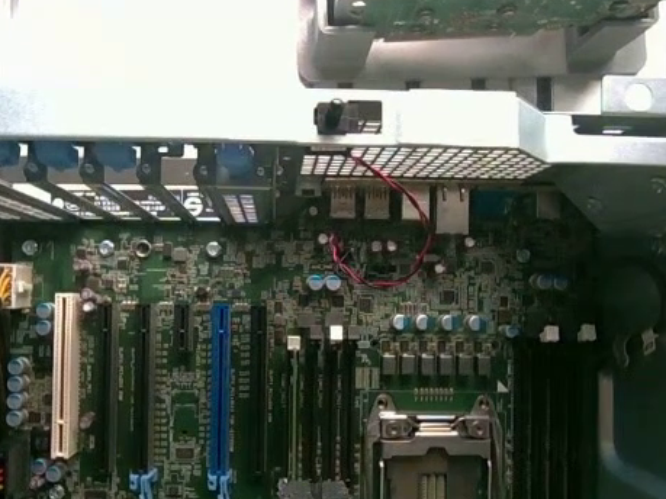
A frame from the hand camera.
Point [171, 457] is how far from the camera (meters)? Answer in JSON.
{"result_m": 0.301}

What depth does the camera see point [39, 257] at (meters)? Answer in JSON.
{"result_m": 0.303}

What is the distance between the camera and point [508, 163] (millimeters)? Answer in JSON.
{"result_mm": 260}

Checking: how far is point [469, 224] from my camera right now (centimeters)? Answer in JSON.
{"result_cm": 32.9}

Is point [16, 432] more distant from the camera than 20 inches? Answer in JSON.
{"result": false}

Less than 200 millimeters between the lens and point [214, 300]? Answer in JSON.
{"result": false}

